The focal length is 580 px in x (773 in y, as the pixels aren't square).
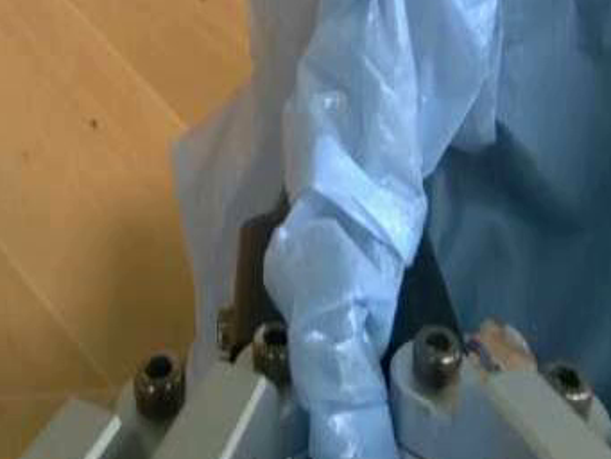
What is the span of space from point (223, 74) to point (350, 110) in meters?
0.38

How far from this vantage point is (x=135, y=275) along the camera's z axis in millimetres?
400

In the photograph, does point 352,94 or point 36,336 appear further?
point 36,336

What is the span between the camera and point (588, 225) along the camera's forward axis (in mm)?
226

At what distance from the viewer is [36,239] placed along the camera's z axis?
39.5 cm

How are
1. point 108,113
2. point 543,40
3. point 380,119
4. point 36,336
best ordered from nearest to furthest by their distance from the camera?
point 380,119 → point 543,40 → point 36,336 → point 108,113

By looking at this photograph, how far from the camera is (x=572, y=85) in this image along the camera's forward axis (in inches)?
8.04

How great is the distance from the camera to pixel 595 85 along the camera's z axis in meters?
0.20

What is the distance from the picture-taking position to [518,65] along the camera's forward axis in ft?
0.67

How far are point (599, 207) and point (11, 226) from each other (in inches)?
14.24

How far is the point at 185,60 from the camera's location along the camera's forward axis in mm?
465

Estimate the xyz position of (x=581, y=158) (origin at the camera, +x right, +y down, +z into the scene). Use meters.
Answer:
(0.101, -0.020, 0.215)

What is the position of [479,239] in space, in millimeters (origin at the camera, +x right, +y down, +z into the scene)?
(71, 3, 240)

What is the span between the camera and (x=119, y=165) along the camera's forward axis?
0.42m

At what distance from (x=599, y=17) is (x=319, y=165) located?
0.14 m

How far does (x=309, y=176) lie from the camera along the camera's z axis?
102 mm

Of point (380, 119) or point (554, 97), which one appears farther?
point (554, 97)

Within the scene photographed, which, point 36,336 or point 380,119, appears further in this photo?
point 36,336

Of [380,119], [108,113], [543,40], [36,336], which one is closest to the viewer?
[380,119]

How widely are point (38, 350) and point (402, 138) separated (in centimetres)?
33.8

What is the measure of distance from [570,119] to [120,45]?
1.179 feet

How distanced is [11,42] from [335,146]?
426mm

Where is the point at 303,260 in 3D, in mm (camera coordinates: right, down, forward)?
(0, 4, 101)
